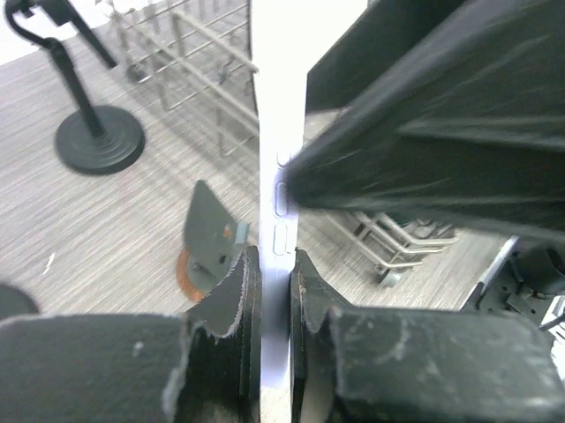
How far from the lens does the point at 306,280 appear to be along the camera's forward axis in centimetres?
10.4

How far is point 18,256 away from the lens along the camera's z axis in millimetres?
381

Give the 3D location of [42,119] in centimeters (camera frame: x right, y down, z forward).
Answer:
(-33.1, -13.0, 47.1)

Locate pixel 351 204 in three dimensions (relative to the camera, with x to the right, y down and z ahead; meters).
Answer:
(0.018, -0.003, 0.092)

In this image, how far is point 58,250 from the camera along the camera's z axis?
0.39m

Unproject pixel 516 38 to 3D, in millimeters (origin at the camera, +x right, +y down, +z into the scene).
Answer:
(44, -33, 65)

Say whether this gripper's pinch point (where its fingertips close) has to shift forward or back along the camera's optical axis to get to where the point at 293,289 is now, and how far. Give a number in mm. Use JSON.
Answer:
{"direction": "back", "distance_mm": 46}

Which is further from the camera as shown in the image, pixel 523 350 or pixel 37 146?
pixel 37 146

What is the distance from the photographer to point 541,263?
0.41 m

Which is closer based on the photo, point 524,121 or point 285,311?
point 524,121

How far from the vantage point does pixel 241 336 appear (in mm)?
67

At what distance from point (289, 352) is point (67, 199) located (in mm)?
404

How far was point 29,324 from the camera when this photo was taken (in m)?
0.03

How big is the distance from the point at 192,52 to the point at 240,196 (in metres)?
0.28

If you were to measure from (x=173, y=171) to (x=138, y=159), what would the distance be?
0.05 m

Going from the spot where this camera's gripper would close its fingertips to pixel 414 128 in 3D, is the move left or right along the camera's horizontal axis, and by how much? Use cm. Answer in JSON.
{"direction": "right", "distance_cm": 3.3}

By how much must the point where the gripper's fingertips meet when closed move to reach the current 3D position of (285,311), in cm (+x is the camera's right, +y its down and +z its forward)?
(0.4, 1.5, -3.1)

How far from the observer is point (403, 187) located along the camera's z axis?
8.7 centimetres

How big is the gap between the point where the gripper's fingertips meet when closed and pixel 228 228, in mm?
208

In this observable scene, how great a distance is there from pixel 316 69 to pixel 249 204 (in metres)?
0.30

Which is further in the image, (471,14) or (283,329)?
(283,329)

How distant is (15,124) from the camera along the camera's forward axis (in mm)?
462

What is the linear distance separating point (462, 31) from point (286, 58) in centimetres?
3.8

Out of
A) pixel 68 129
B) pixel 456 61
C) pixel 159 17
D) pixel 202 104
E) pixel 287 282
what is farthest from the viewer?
pixel 159 17

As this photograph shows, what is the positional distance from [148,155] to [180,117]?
79 millimetres

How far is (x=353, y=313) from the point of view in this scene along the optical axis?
37mm

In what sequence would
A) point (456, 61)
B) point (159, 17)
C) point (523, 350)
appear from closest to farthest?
1. point (523, 350)
2. point (456, 61)
3. point (159, 17)
